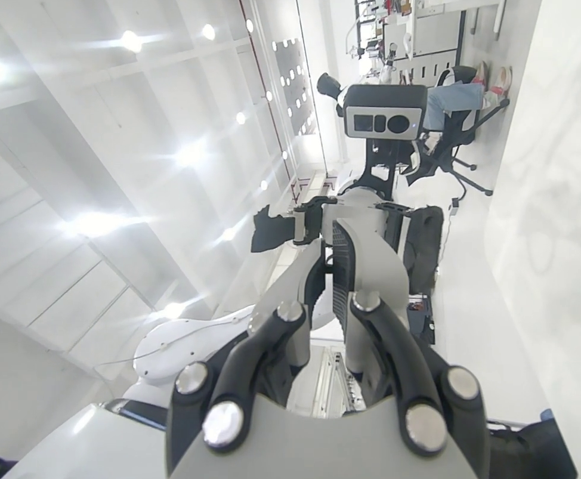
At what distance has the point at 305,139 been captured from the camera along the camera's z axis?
6591mm

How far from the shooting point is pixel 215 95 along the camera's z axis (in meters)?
5.053

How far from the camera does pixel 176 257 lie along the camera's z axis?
465.0cm

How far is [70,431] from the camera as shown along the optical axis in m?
0.410

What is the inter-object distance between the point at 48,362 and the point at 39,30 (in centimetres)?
382.1

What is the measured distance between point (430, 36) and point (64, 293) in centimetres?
520.3

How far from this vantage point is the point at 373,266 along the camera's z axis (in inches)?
3.69

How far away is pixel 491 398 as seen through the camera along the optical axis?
1998 millimetres

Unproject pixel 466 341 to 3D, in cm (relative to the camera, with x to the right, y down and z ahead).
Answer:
(193.0, 111.6, 265.6)

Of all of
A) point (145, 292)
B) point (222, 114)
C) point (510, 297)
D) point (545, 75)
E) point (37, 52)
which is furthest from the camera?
point (222, 114)

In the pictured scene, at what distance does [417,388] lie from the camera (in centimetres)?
6.1

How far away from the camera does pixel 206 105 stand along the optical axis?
489.3cm

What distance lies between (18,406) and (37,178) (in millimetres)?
2623

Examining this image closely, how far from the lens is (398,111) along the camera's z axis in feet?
0.655

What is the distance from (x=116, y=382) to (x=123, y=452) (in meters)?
4.685

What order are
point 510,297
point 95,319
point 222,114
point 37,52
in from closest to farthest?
point 510,297 < point 37,52 < point 95,319 < point 222,114

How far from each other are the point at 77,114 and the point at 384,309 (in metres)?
4.534

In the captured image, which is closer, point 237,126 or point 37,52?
point 37,52

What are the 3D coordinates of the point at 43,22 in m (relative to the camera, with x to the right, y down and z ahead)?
(-2.655, -2.375, 3.290)

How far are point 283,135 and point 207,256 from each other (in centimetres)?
337.0

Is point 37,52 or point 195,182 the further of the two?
point 195,182

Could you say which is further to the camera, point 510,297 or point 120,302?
point 120,302

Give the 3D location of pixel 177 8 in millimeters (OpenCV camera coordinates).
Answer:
(-1698, -3589, 4390)
